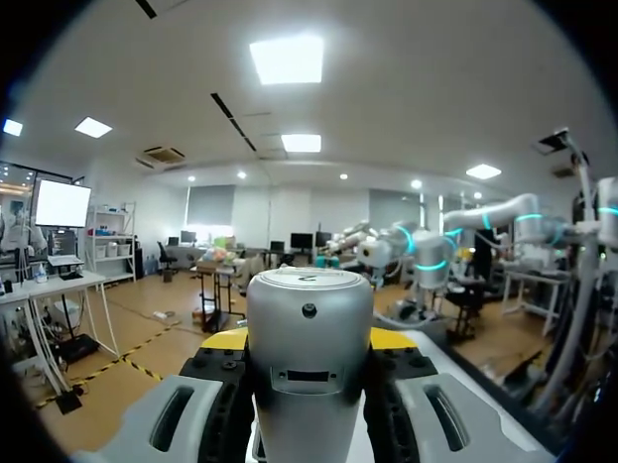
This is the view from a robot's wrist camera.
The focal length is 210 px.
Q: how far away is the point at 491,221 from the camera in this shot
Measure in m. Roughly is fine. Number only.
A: 0.6
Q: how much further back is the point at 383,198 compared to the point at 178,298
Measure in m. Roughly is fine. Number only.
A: 2.2
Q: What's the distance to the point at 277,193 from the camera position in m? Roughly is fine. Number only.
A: 5.1
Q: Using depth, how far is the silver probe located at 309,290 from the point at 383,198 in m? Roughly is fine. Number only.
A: 5.4
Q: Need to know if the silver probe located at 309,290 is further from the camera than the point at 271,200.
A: no
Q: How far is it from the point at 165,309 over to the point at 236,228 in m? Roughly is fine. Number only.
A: 2.9
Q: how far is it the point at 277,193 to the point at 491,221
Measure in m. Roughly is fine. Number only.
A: 4.9
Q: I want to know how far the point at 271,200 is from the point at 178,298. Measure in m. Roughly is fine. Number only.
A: 3.2
